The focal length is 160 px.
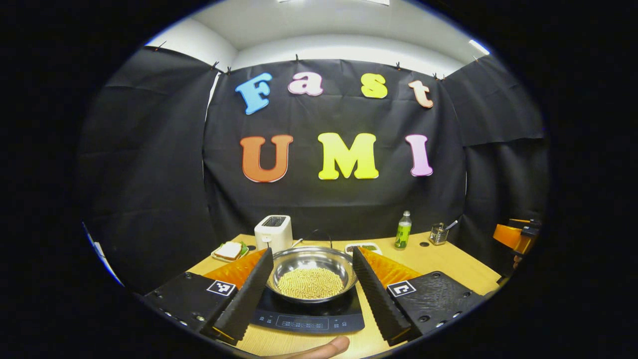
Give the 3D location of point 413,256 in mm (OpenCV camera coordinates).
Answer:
(414, 361, 530)

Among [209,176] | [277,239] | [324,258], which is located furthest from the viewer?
[209,176]

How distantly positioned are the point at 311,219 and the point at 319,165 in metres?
0.35

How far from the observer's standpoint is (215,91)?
821mm

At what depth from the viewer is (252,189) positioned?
86.1cm

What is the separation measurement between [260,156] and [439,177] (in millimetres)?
1147

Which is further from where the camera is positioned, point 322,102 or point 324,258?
point 322,102

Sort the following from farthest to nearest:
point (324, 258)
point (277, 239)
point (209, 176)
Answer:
point (209, 176) → point (277, 239) → point (324, 258)

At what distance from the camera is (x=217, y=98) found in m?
0.83

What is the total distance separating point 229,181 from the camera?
832mm

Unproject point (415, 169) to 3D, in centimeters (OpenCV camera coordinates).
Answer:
(60.5, -8.9, 84.7)

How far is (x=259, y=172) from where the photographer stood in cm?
86.7

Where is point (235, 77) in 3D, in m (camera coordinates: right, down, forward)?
(-0.633, -0.913, 0.838)

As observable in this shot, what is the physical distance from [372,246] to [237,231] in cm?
77.6

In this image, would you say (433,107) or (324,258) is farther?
(433,107)

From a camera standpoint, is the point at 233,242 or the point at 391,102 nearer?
the point at 233,242

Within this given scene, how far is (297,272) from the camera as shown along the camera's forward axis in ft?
1.32

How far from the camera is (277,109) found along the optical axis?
872mm

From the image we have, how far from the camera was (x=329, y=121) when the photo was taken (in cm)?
87.8

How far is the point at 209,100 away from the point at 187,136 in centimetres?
42.5

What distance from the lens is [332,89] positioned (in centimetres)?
87.0

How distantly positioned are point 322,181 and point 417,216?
0.64m

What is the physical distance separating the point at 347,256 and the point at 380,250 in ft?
0.97
